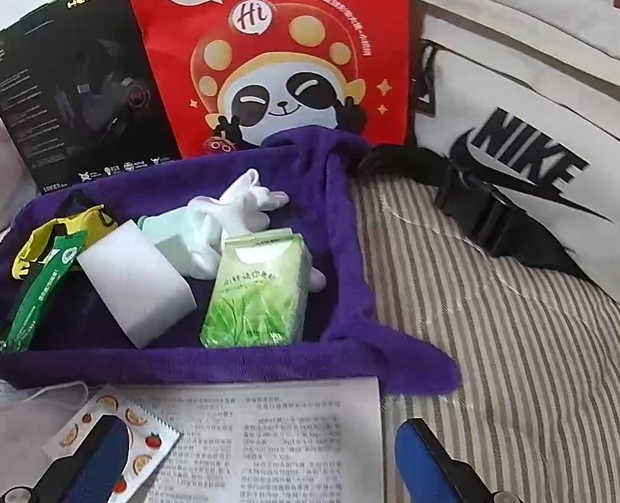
Input: closer one? the surface at column 94, row 78 / the surface at column 419, row 408
Output: the surface at column 419, row 408
Input: How far away from the viewer does the surface at column 104, row 97 sit (mm)?
Output: 321mm
Input: Estimate, in the real 3D scene, the distance from the surface at column 480, row 466 to the surface at column 104, row 97. (in mm)
Output: 430mm
Input: Estimate how far the surface at column 419, row 408 lies from the surface at column 517, row 389 in the physical scene. (in mm)
Output: 65mm
Input: Estimate depth: the surface at column 485, row 218. (in mm)
Output: 262mm
Input: Compare the depth of the surface at column 517, row 389 and the surface at column 112, row 143; which is closer to the camera?
Output: the surface at column 517, row 389
